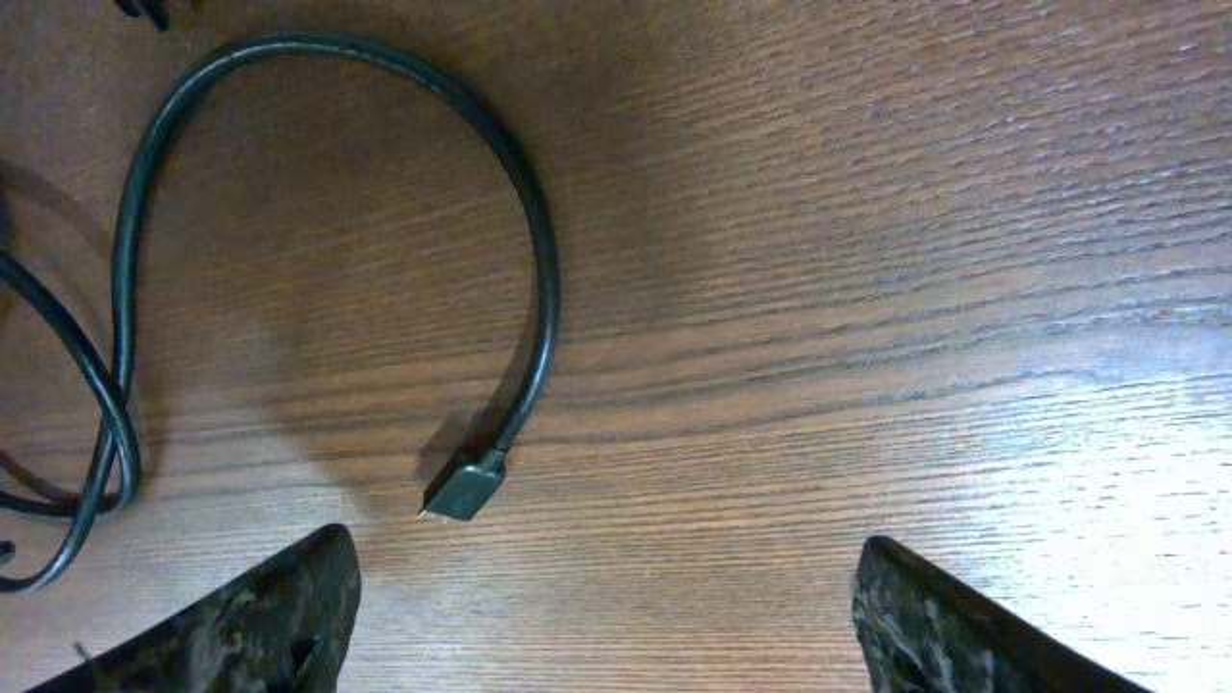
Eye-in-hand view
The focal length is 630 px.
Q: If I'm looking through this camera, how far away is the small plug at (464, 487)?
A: 17.8 cm
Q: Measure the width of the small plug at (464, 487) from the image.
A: 1.5 cm
